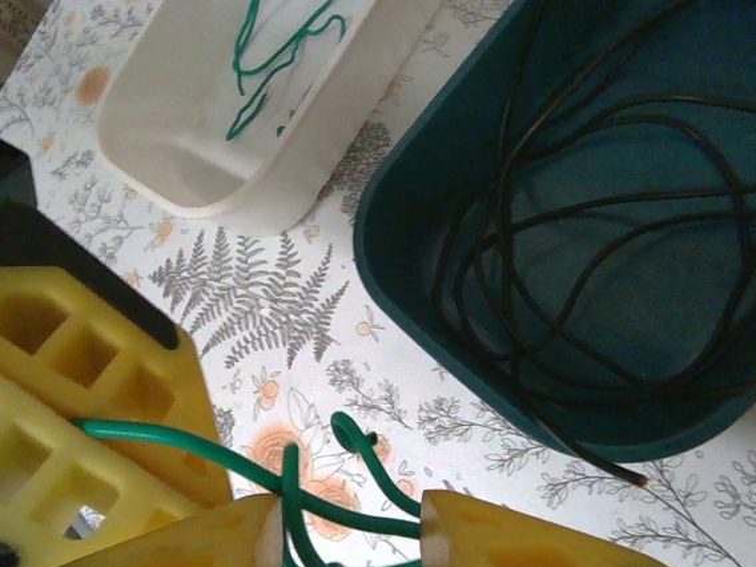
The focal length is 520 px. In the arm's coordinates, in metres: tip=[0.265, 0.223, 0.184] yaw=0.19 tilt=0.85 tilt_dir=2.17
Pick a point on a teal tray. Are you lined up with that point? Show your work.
Teal tray: at (643, 313)
Spot straight below the gripper: (371, 514)
Gap right in the picture: about 0.072 m
Gap up in the picture: about 0.077 m
Picture right, in the arm's axes = (cos(yaw), sin(yaw)) = (cos(0.19), sin(0.19)) = (0.982, 0.189)
Picture up, in the arm's axes = (-sin(yaw), cos(yaw)) = (-0.189, 0.982)
Move = gap right * picture right + gap up * picture up = 0.072 * (0.982, 0.189) + 0.077 * (-0.189, 0.982) = (0.056, 0.089) m
Goal = tip + move = (0.265, 0.223) + (0.056, 0.089) = (0.321, 0.312) m
Length of the move = sqrt(0.056^2 + 0.089^2) = 0.105 m
Lined up (within 0.02 m)? 0.105 >= 0.02, so no
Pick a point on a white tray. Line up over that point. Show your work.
White tray: at (171, 105)
Spot straight below the gripper: (371, 514)
Gap right in the picture: about -0.192 m
Gap up in the picture: about 0.266 m
Picture right, in the arm's axes = (cos(yaw), sin(yaw)) = (cos(0.19), sin(0.19)) = (0.982, 0.189)
Picture up, in the arm's axes = (-sin(yaw), cos(yaw)) = (-0.189, 0.982)
Move = gap right * picture right + gap up * picture up = -0.192 * (0.982, 0.189) + 0.266 * (-0.189, 0.982) = (-0.239, 0.225) m
Goal = tip + move = (0.265, 0.223) + (-0.239, 0.225) = (0.026, 0.448) m
Length of the move = sqrt((-0.239)^2 + 0.225^2) = 0.328 m
Lined up before the move (within 0.02 m)? 0.328 >= 0.02, so no
